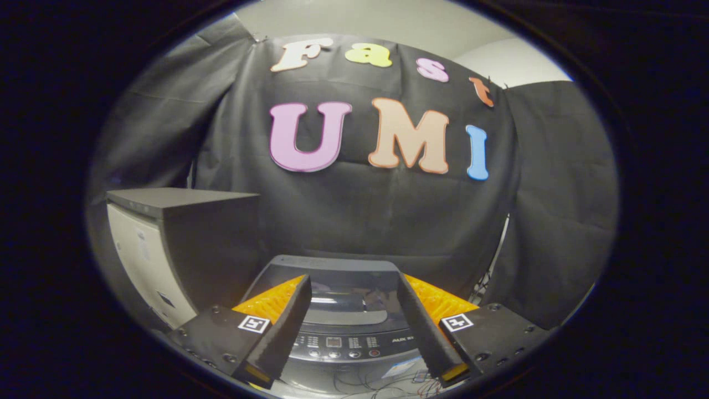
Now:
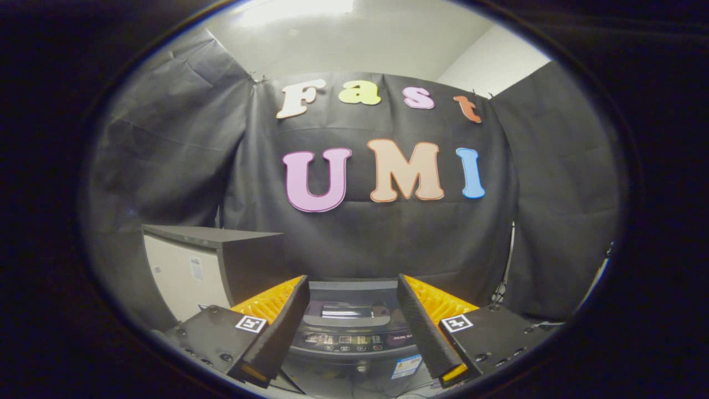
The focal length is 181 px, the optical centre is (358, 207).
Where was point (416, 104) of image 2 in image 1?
[430, 75]
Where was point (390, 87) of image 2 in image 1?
[403, 55]
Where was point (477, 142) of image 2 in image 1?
[487, 124]
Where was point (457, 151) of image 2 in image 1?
[467, 127]
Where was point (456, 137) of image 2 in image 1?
[467, 114]
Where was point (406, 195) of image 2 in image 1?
[409, 163]
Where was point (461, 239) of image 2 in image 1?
[457, 221]
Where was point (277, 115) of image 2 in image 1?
[272, 68]
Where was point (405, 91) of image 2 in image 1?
[419, 61]
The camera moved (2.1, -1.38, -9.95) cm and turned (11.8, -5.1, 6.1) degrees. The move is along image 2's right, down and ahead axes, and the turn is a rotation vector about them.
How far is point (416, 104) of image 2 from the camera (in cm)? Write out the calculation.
In image 1: (430, 75)
Lens distortion: too large to triangulate
Depth ≈ 79.1 cm
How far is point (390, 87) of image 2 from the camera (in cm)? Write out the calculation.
In image 1: (403, 55)
Lens distortion: too large to triangulate
Depth ≈ 79.3 cm
